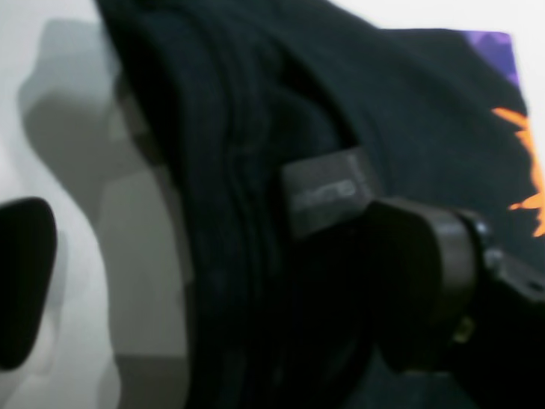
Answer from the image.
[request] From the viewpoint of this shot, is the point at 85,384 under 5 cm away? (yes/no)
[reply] no
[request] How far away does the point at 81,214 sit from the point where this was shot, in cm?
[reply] 13.3 cm
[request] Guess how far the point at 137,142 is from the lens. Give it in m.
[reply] 0.148 m
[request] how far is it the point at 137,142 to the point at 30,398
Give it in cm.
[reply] 9.4 cm
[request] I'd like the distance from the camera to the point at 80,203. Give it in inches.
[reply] 5.2 in
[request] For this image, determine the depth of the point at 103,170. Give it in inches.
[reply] 5.5 in
